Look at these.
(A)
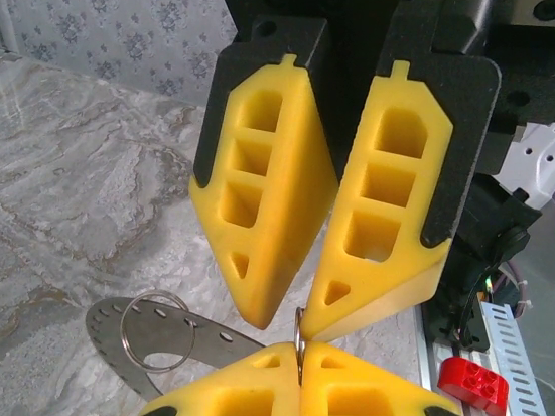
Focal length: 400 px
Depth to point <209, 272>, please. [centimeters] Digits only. 41.2
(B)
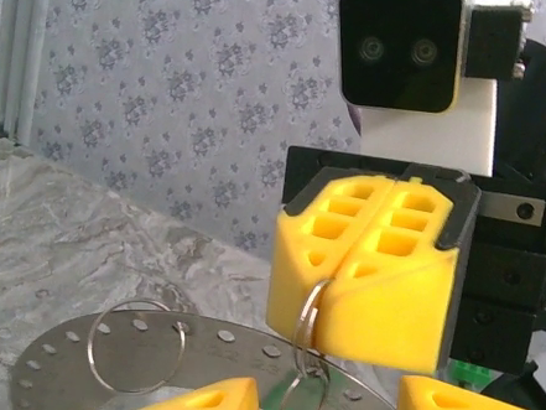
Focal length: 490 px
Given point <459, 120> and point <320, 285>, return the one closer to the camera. point <320, 285>
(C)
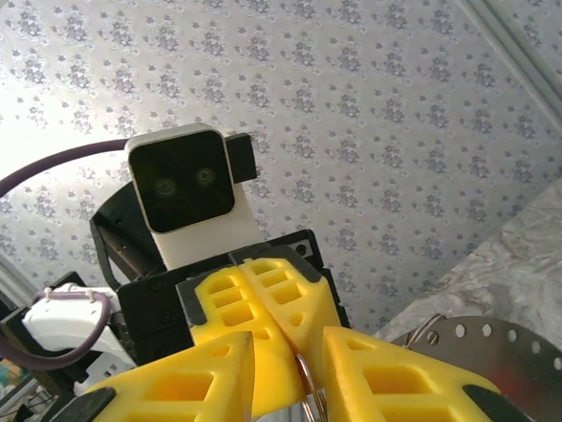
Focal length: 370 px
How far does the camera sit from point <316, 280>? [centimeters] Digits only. 13.7
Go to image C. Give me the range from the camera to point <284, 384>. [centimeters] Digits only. 10.3
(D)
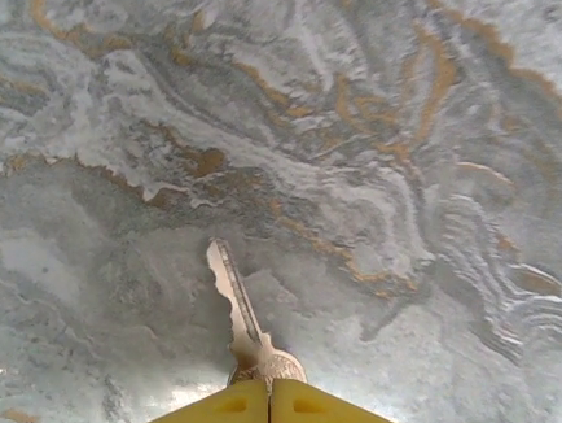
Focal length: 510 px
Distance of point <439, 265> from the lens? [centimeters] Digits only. 11.2
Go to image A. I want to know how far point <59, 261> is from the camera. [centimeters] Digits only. 38.7
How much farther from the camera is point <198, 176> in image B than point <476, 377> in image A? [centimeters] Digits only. 41.5
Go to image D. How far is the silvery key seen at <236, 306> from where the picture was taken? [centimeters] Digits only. 10.2
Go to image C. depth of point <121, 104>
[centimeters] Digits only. 71.7
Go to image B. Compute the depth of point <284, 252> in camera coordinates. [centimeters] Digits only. 12.6
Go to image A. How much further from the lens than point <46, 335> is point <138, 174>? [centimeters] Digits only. 16.9
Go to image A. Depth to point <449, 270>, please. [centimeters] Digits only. 43.1
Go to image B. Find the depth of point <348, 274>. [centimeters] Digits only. 11.1
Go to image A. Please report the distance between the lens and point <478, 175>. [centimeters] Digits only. 37.9
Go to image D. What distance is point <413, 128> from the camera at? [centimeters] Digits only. 10.4
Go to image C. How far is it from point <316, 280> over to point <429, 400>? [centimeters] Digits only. 7.8
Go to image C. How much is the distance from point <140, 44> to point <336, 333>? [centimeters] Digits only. 75.8
